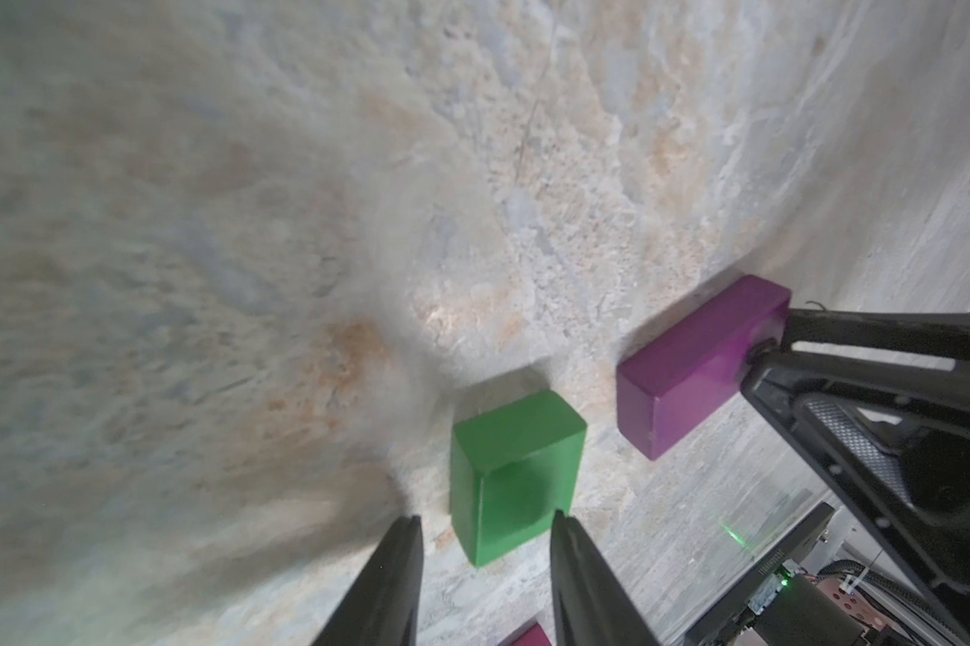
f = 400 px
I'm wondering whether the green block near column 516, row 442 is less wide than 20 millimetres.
No.
